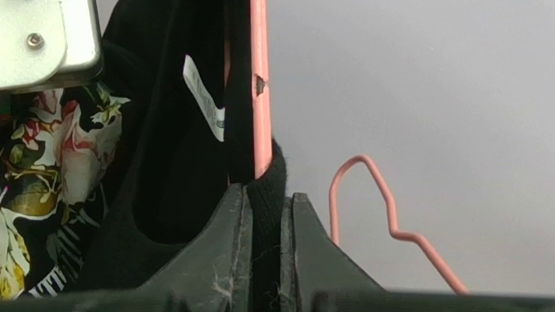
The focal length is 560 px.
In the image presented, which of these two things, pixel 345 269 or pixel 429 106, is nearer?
pixel 345 269

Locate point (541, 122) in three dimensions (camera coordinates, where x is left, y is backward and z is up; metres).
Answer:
(-0.195, -0.415, 0.025)

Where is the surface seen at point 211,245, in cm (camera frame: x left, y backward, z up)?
(1.2, -10.5, -1.7)

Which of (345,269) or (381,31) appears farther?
(381,31)

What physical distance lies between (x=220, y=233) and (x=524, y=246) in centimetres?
39.1

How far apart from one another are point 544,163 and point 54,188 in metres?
0.34

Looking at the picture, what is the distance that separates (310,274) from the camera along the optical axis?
0.295 feet

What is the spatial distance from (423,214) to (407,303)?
17.75 inches

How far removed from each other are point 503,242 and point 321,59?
0.21m

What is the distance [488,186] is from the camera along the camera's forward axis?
1.448 feet

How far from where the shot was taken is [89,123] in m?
0.26

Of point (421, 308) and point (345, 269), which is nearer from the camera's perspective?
point (421, 308)

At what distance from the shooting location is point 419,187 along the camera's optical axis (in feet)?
1.53

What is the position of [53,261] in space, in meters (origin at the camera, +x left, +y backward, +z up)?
(0.102, -0.255, -0.048)

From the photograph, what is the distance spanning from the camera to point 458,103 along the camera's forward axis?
1.432ft

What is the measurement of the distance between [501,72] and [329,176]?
0.17m

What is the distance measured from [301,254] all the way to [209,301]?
25mm

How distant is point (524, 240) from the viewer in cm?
43.9

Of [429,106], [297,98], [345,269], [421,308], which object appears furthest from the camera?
[297,98]

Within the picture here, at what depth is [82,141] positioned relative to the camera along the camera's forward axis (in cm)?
25.7

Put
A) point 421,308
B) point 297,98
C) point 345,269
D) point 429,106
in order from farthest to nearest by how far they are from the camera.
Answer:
point 297,98 > point 429,106 > point 345,269 > point 421,308

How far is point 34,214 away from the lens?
255 millimetres

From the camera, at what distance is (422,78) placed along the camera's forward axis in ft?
1.45
